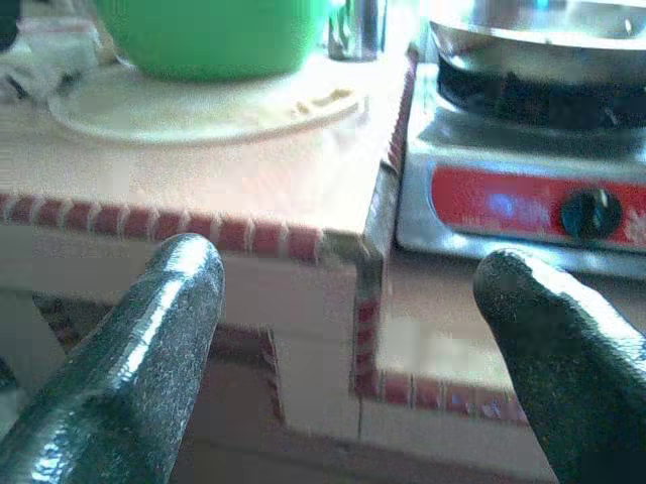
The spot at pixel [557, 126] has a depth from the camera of 0.360 metres.
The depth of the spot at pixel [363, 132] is 0.347 metres.
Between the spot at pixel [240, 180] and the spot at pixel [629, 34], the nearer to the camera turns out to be the spot at pixel [240, 180].
